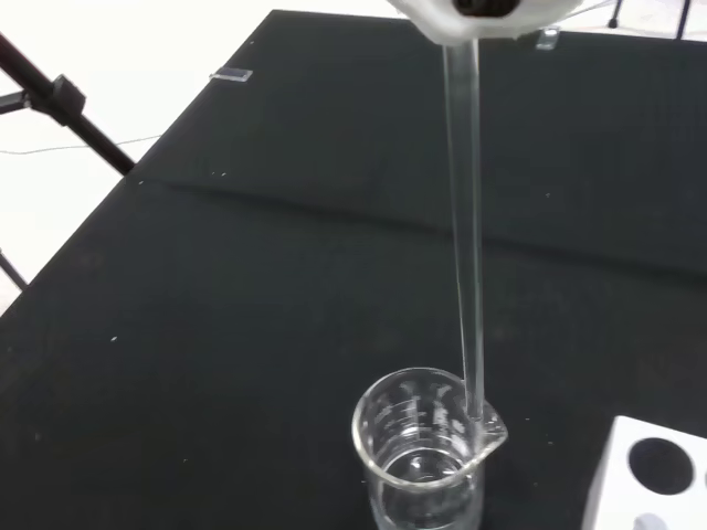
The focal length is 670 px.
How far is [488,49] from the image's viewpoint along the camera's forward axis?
75.7cm

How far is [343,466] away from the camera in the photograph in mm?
437

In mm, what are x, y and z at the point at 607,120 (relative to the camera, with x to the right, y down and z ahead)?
(238, -139, 648)

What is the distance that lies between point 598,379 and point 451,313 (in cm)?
11.3

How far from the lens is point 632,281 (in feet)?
1.689

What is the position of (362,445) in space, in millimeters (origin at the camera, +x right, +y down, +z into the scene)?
(3, 90, 340)

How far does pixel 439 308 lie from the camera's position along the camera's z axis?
1.693 feet

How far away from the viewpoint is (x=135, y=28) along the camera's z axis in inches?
83.17

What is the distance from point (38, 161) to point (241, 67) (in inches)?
55.00

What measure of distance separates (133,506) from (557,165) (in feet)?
1.456

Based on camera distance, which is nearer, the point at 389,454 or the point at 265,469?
the point at 389,454

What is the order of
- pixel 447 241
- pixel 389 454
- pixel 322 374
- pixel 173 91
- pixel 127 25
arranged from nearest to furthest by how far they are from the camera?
pixel 389 454 < pixel 322 374 < pixel 447 241 < pixel 173 91 < pixel 127 25

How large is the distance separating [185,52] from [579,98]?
1567 millimetres

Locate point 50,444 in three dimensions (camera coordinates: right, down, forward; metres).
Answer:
(-0.212, 0.124, 0.472)

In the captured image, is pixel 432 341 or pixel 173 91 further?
pixel 173 91

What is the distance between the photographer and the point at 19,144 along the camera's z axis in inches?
79.27

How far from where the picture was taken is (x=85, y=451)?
1.527 ft

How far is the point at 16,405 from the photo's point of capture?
0.497 m

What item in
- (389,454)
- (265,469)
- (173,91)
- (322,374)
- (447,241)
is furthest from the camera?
(173,91)

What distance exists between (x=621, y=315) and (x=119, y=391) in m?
0.369

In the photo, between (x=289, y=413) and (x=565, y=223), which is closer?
(x=289, y=413)

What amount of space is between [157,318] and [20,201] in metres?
1.501

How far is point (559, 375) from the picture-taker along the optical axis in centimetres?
46.5
